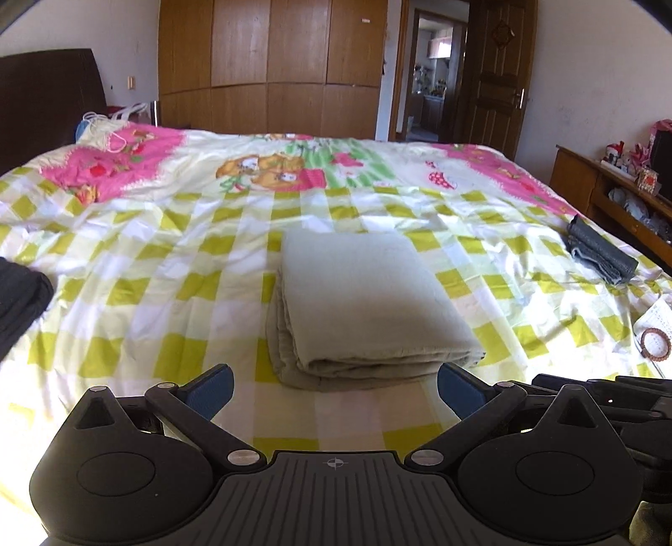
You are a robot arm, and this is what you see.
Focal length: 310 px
How far away does pixel <285, 53> sit from the point where this was shot?
Options: 174.3 cm | 107.8 cm

174.3 cm

Is the green-and-white checked bedspread at <168, 269> at a shallower depth than pixel <500, 448>?
Options: No | Yes

No

If I'm looking through this camera, how far away is pixel <292, 443>?
Options: 23.7 cm | 6.5 cm | 3.4 cm | 12.4 cm

23.7 cm

Of pixel <91, 217> and pixel <244, 449>, which one is farther from the camera?
Options: pixel <91, 217> | pixel <244, 449>

pixel <91, 217>

Compare the depth of pixel <512, 392> and pixel <601, 324>. Which is farther?
Options: pixel <512, 392> | pixel <601, 324>

pixel <601, 324>

